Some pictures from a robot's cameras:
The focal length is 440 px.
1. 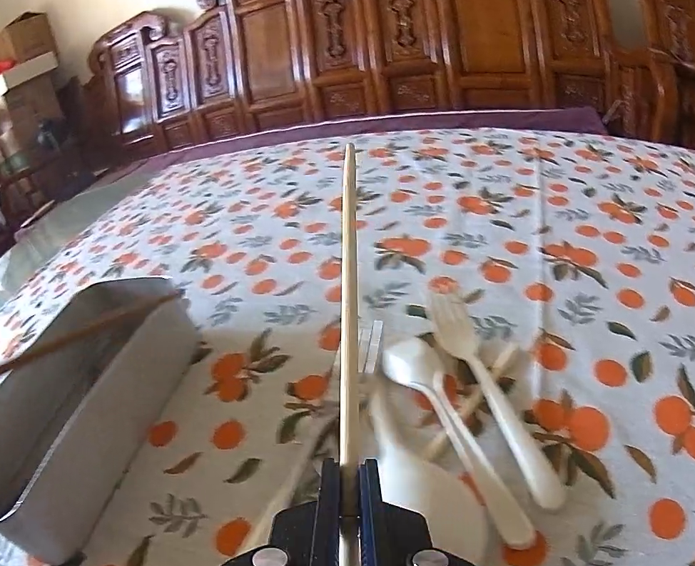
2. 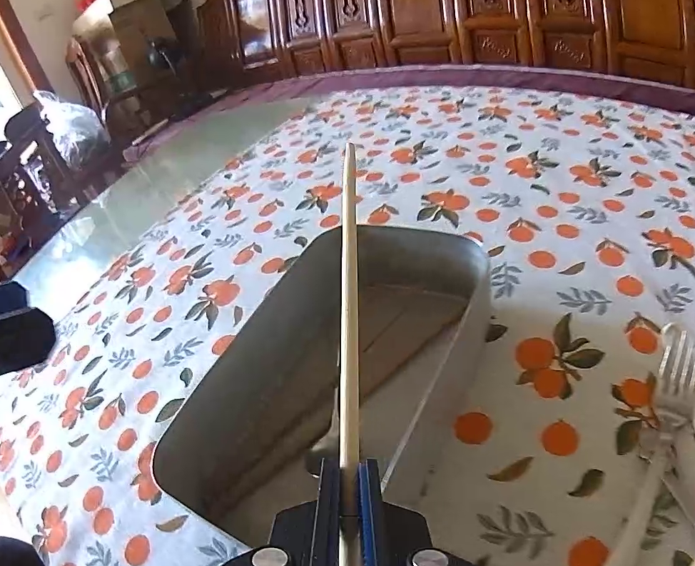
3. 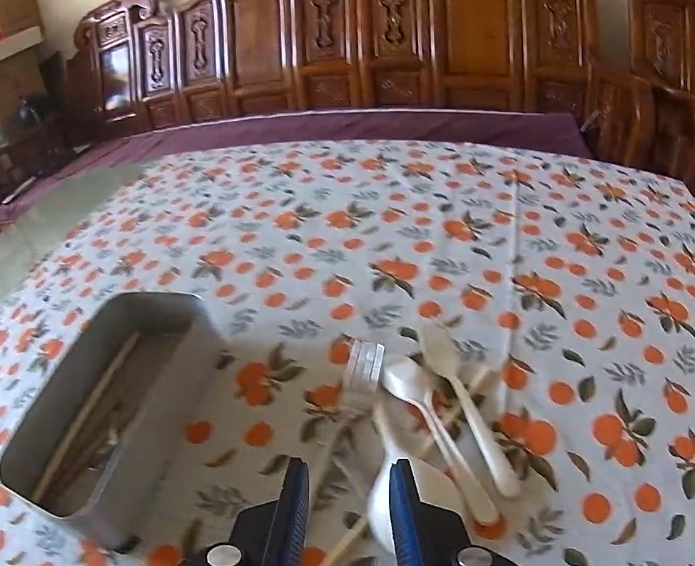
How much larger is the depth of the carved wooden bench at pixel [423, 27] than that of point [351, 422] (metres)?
approx. 0.850 m

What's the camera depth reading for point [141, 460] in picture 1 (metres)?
approx. 0.232 m

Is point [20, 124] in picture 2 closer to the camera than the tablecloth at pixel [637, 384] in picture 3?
nope

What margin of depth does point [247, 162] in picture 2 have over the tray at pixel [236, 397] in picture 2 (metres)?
approx. 0.376 m

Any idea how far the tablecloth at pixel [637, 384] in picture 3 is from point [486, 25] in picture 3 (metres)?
approx. 1.164 m

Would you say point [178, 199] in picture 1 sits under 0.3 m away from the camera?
nope

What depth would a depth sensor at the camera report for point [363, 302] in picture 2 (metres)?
approx. 0.318 m

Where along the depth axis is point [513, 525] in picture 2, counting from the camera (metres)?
approx. 0.174 m

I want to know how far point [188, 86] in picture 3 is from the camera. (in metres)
approx. 1.478 m

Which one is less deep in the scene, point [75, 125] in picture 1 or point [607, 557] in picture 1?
point [607, 557] in picture 1

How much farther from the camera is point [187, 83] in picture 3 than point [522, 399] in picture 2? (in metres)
1.246 m

